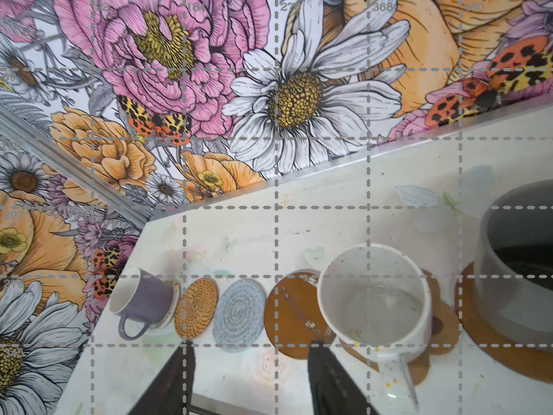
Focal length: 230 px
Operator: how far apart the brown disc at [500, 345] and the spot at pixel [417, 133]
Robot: 32.5 centimetres
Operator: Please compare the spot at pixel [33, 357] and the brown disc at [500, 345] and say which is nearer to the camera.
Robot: the brown disc at [500, 345]
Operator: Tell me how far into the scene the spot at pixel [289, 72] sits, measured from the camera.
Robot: 38.6 centimetres
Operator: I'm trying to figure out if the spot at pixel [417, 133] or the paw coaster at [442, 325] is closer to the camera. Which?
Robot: the paw coaster at [442, 325]
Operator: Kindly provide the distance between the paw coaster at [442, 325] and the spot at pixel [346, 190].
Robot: 22.5 centimetres
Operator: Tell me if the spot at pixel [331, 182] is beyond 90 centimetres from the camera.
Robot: no
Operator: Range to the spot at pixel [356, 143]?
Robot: 47.6 centimetres
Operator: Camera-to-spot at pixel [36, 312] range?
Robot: 49.6 centimetres
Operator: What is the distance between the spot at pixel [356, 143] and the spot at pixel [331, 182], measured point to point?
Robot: 9.3 centimetres
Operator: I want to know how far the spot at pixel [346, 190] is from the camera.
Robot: 42.3 centimetres
